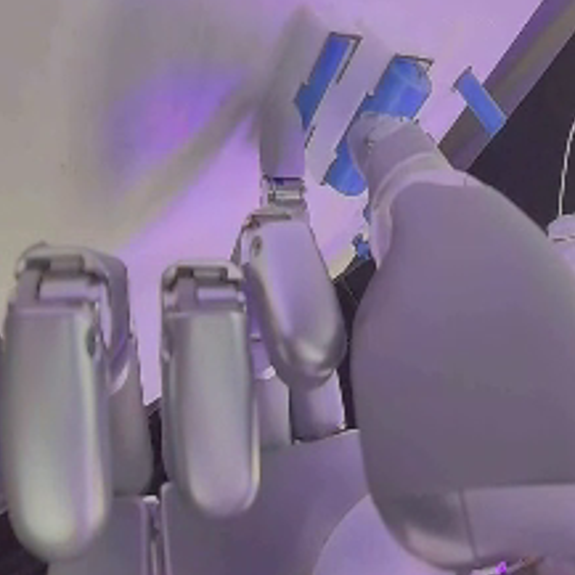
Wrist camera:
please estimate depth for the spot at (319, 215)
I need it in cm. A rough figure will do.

25

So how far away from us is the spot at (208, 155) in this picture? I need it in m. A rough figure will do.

0.13

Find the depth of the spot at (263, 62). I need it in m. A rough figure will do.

0.11

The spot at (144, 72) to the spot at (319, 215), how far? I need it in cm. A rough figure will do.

17

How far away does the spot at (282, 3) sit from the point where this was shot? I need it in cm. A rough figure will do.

10

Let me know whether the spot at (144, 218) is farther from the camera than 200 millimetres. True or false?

False

